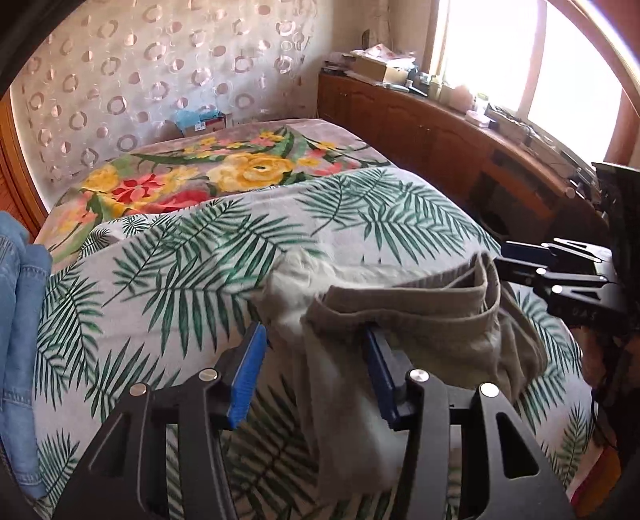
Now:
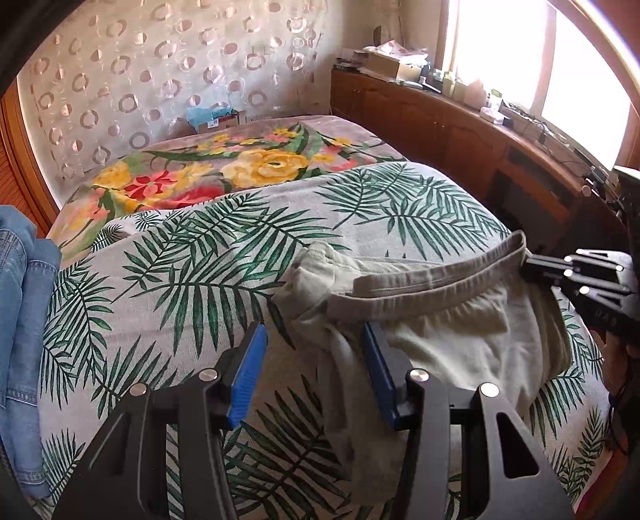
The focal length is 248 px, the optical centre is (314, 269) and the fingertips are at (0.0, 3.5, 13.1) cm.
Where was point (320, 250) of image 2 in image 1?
[296, 256]
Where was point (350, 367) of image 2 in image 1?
[327, 366]
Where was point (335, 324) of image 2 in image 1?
[311, 326]
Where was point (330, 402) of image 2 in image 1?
[304, 398]
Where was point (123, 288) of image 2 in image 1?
[113, 292]
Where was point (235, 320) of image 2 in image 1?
[218, 323]
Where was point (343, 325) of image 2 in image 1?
[322, 326]
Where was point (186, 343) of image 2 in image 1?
[173, 345]
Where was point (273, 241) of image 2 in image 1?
[254, 247]
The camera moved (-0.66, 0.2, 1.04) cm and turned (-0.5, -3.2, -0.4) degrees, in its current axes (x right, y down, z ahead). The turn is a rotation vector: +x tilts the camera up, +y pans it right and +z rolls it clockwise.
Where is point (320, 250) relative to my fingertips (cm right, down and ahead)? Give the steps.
Same point in image 1: (296, 256)
Lens distortion: small
Without the rotation = (296, 256) rotated by (0.5, 3.2, 0.4) degrees = (310, 254)
Disparity in x = 310 - 320 = -10 px
Pixels from centre = 310 - 314 = -4 px
Depth = (focal length × move right - pixels from centre × move ahead) / disparity = (248 × (-0.66) - (-4) × 1.04) / (-10) = (-163.68 - (-4.16)) / (-10) = -159.52 / (-10) = 16.0 cm
Right of the camera = (x - centre x) × depth / focal length = (320 - 314) × 16.0 / 248 = 0.4 cm
Down from the camera = (y - centre y) × depth / focal length = (250 - 269) × 16.0 / 248 = -1.2 cm
Offset = (right, down, depth) - fingertips = (0.4, -1.2, 16.0) - (0.0, 3.5, 13.1) = (0.4, -4.7, 2.9) cm
Between the fingers? no
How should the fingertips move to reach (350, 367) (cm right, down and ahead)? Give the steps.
Same point in image 1: (327, 366)
Lens distortion: too large to triangulate
Estimated depth ≈ 11.2 cm
Right of the camera ≈ 1.7 cm
Down from the camera ≈ 4.7 cm
Offset = (right, down, depth) - fingertips = (1.7, 4.7, 11.2) - (0.0, 3.5, 13.1) = (1.7, 1.2, -1.9) cm
Between the fingers? yes
